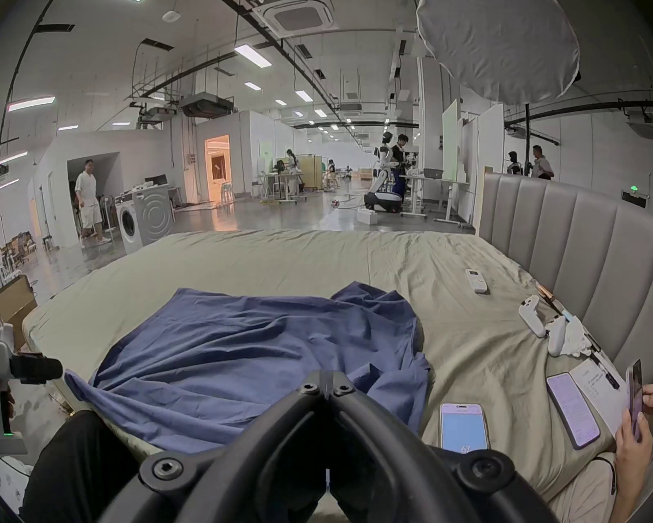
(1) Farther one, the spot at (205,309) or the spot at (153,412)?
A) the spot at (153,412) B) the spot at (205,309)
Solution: B
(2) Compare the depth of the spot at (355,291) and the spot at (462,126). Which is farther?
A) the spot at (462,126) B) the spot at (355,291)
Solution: A
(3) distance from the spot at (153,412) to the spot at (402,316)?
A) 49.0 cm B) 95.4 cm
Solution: A
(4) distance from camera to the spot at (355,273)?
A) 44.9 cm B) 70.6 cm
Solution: B
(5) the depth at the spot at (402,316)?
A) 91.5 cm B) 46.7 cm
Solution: B
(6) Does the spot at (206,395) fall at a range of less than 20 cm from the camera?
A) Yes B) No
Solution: B
